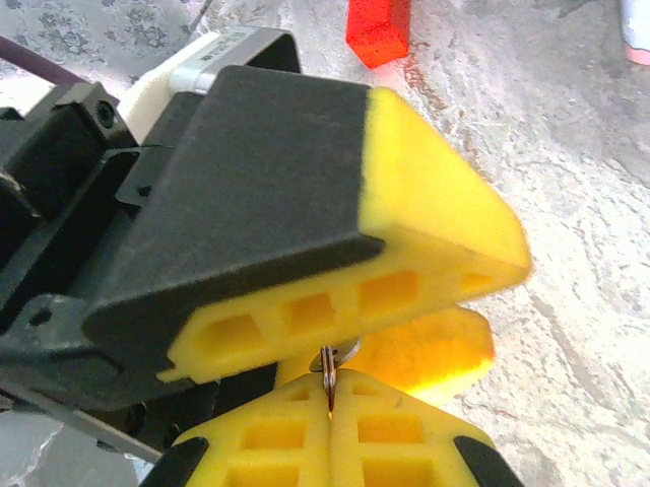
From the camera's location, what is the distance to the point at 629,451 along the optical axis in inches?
5.24

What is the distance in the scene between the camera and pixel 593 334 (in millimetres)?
148

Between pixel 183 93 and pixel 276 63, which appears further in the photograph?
pixel 276 63

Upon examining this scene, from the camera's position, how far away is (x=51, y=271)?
0.063 m

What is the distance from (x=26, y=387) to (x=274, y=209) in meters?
0.045

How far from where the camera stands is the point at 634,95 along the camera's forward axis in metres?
0.163

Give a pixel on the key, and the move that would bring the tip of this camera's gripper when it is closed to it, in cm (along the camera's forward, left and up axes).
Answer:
(328,377), offset (-1.0, 0.1, 0.7)

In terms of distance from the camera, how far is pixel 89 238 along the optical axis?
0.070 m

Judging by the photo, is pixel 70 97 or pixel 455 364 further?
pixel 455 364

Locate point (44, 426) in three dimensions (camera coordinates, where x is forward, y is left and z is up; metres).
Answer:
(0.395, 0.284, -0.184)

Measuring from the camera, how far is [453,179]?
6.4cm

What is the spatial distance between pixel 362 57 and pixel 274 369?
214 millimetres

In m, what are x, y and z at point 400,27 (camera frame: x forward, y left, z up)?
(0.237, -0.045, 0.130)

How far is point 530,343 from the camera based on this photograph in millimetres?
160

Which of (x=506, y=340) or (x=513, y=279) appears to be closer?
(x=513, y=279)

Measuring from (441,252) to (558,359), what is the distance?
5.17 inches

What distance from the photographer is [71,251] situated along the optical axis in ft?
0.218
